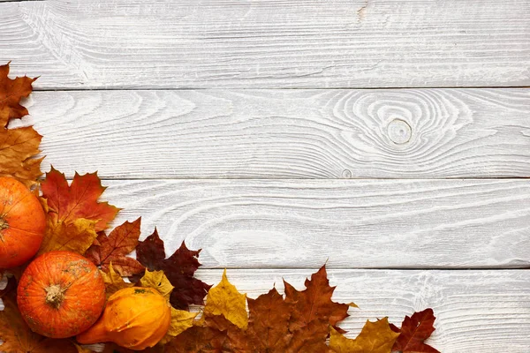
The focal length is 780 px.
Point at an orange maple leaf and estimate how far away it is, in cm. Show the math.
Position in the image: (73, 212)
Edges: (70, 250), (78, 174)
Apparent span = sqrt((78 - 70)^2 + (250 - 174)^2) = 76 px
Actual span: about 9.5 cm
Distance from the camera = focal length * actual span / apparent span = 780 * 9.5 / 76 = 97.5 cm
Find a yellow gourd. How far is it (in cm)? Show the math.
Position in the image: (132, 319)
Edges: (77, 339), (169, 306)
Apparent span = sqrt((169 - 77)^2 + (339 - 306)^2) = 98 px
Actual span: about 11.4 cm
Distance from the camera = focal length * actual span / apparent span = 780 * 11.4 / 98 = 90.7 cm
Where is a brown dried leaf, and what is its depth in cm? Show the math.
Position in the image: (117, 249)
Edges: (99, 266), (140, 223)
Apparent span = sqrt((140 - 99)^2 + (266 - 223)^2) = 59 px
Actual span: about 7.3 cm
Distance from the camera = focal length * actual span / apparent span = 780 * 7.3 / 59 = 96.5 cm
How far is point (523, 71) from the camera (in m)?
1.00
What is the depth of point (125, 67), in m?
1.00
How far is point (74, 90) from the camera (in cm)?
100.3
